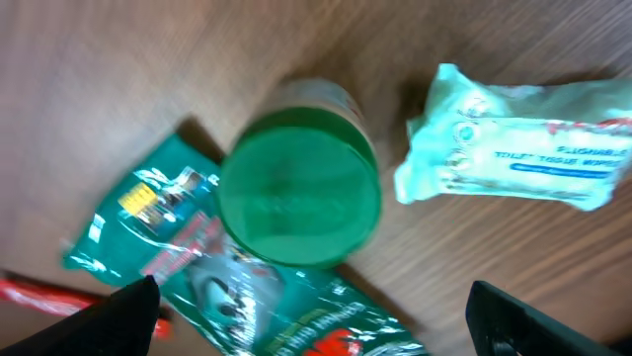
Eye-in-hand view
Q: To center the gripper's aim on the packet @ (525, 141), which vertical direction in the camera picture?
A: up
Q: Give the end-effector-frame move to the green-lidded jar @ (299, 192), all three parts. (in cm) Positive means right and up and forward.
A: [-0.5, 1.5, 3.7]
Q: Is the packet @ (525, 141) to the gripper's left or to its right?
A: right
